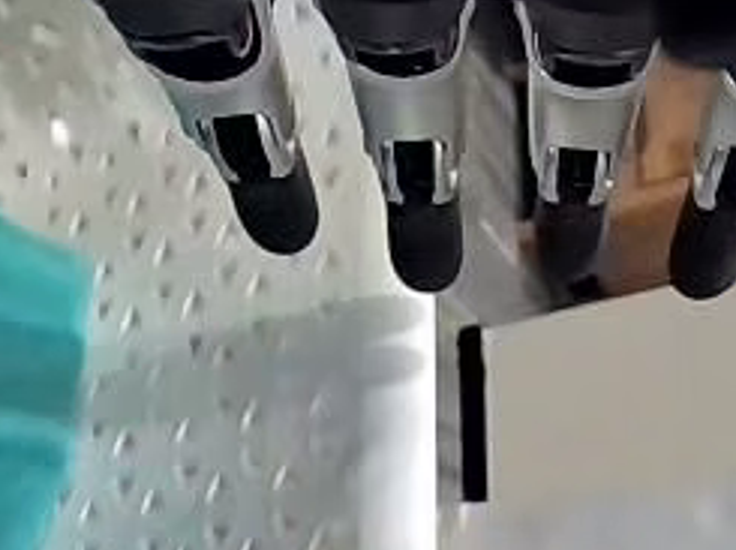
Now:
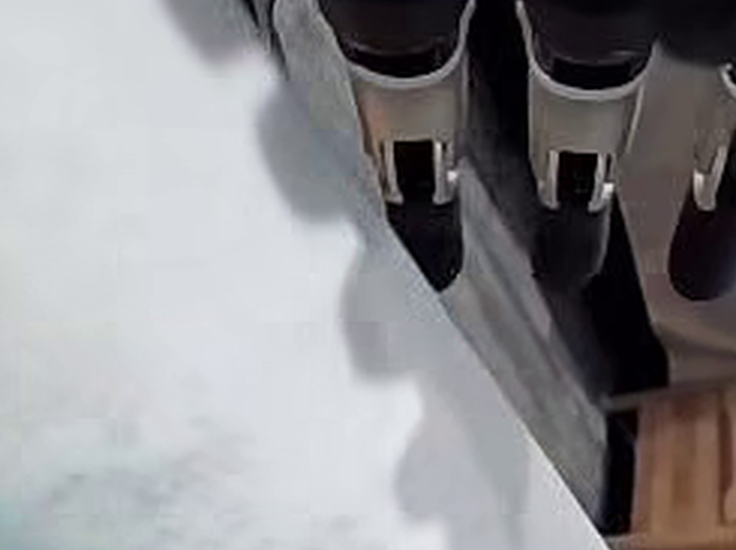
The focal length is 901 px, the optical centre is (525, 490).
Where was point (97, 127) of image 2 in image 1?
out of view
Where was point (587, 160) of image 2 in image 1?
on the gripper
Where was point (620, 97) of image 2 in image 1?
on the gripper
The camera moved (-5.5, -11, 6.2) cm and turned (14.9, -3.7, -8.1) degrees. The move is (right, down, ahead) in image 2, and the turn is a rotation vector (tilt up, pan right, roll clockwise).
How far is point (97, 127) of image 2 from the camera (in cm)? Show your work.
Match in image 1: out of view, so can't triangulate
Depth ~ 4.5 cm
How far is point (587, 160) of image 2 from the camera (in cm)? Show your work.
Match in image 1: it moves with the camera, so can't triangulate
Depth ~ 17.7 cm
